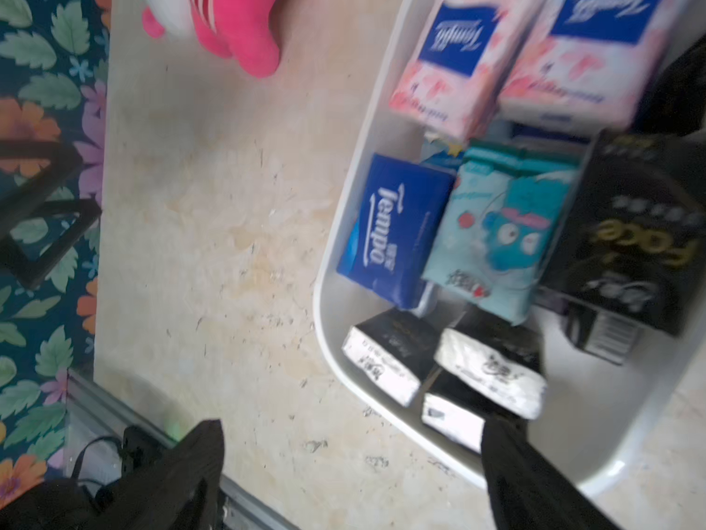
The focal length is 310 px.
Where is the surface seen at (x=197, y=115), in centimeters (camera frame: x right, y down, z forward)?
(-17.6, -15.7, 34.5)

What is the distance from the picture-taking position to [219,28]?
0.788 feet

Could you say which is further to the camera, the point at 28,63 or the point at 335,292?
the point at 28,63

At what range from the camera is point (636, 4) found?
0.12 meters

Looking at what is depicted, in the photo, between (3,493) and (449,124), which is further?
(3,493)

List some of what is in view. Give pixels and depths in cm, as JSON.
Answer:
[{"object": "pocket tissues", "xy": [497, 237], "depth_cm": 14.6}, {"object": "storage box", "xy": [341, 217], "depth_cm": 18.0}]

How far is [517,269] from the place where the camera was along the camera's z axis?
0.14 meters

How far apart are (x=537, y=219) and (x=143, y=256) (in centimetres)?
44.8

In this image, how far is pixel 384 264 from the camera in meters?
0.17

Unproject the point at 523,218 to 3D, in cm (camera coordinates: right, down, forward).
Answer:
(7.4, -1.9, 14.1)

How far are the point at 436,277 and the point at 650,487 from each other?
0.15m

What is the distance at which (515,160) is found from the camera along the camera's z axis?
14.5 cm

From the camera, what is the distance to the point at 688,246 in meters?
0.11

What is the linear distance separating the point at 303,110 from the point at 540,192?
20.9cm

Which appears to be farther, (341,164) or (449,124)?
(341,164)

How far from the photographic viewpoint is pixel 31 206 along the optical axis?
18.0cm

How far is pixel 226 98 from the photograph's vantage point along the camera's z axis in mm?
322

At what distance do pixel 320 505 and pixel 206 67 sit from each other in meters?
0.42
